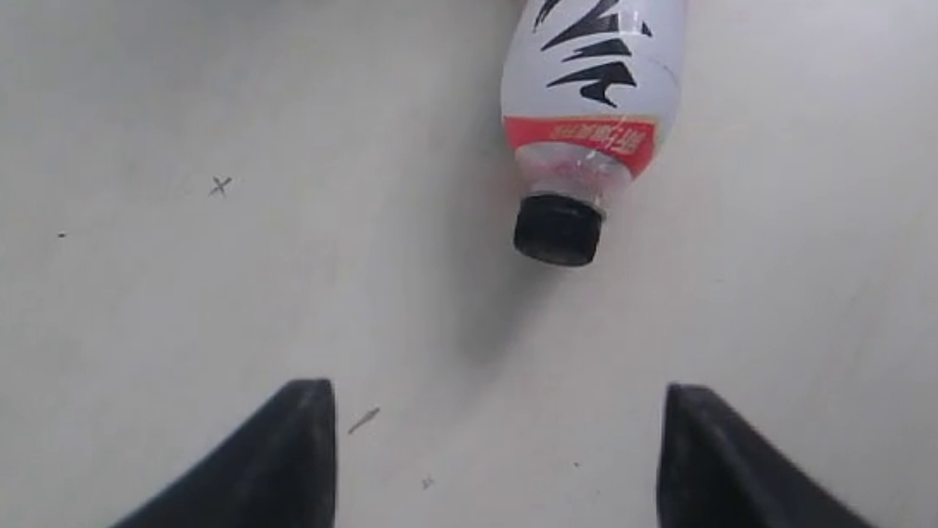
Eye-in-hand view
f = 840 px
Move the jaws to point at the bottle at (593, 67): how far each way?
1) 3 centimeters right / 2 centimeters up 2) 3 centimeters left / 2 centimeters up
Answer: 1) 3 centimeters right / 2 centimeters up
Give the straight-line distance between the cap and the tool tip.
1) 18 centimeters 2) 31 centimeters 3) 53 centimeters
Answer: 1) 18 centimeters
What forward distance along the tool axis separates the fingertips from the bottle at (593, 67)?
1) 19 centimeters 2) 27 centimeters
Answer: 1) 19 centimeters
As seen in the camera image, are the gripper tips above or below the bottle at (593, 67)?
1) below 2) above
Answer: 1) below
